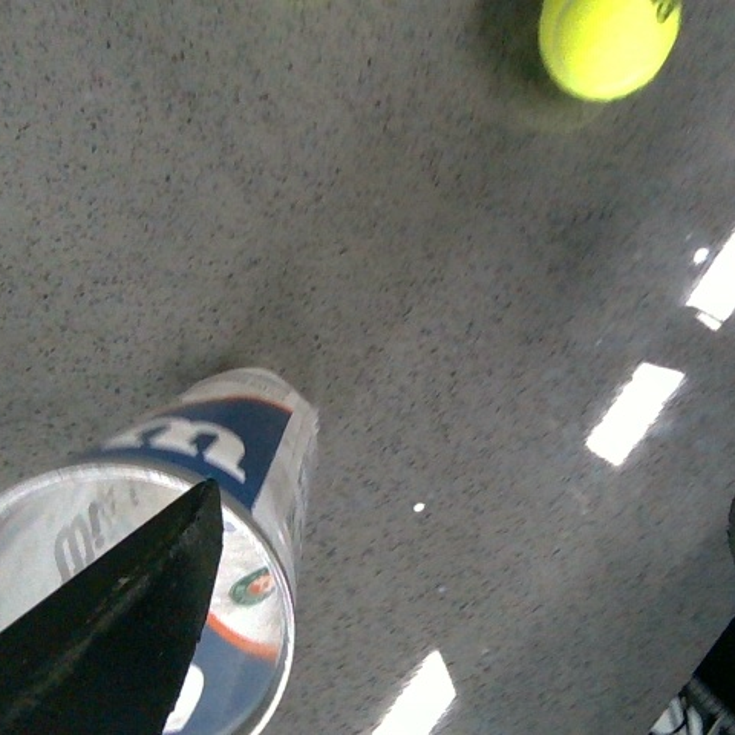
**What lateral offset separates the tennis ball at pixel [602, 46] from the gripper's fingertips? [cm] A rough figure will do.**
7 cm to the right, roughly.

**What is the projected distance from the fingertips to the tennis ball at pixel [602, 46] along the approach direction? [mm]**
The tennis ball at pixel [602, 46]: 231 mm.

